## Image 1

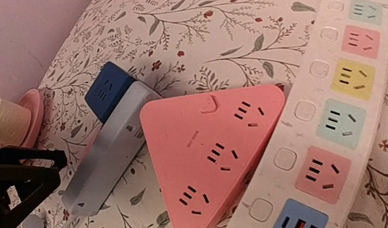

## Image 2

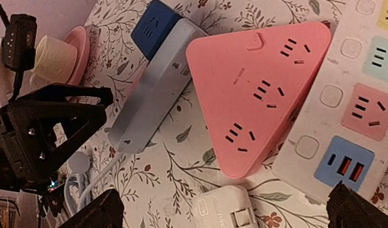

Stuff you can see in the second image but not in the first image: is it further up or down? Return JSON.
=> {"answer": "down"}
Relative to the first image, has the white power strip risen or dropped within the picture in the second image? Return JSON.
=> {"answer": "risen"}
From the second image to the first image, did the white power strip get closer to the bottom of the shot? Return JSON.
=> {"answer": "yes"}
